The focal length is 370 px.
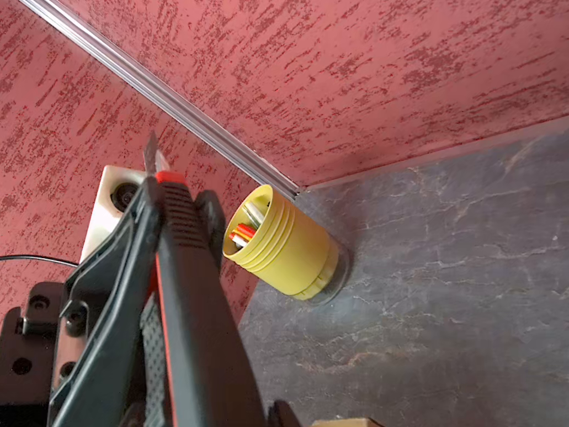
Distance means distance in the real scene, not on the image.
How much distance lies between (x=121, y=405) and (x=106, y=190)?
0.392ft

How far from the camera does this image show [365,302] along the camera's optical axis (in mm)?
514

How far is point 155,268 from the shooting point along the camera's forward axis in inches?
3.91

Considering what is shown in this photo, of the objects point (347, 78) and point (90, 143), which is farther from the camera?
point (90, 143)

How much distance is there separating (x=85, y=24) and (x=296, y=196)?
53.0cm

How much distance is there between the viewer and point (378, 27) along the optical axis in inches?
17.61

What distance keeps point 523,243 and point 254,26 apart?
384 millimetres

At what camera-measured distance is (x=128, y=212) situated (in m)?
0.113

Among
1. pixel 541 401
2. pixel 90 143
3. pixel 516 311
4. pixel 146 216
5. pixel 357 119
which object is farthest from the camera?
pixel 90 143

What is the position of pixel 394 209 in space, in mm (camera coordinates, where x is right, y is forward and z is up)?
(146, 570, 6)

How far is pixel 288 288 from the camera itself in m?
0.545

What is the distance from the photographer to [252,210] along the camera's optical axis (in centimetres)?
56.6

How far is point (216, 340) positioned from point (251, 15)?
49.8cm

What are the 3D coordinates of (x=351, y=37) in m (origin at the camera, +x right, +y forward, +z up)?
(0.074, 0.471, 0.197)

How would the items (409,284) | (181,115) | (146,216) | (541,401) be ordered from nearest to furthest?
1. (146,216)
2. (541,401)
3. (409,284)
4. (181,115)

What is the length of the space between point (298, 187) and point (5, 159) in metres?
0.602

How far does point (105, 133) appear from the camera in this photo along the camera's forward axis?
0.683 meters

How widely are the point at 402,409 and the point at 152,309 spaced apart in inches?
14.60

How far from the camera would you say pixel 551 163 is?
0.433m

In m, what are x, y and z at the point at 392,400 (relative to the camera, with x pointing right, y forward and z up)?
(0.103, 0.415, -0.178)

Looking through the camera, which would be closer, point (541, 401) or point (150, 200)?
point (150, 200)

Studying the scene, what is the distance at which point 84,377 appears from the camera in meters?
0.101

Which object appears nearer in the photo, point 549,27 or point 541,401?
point 541,401
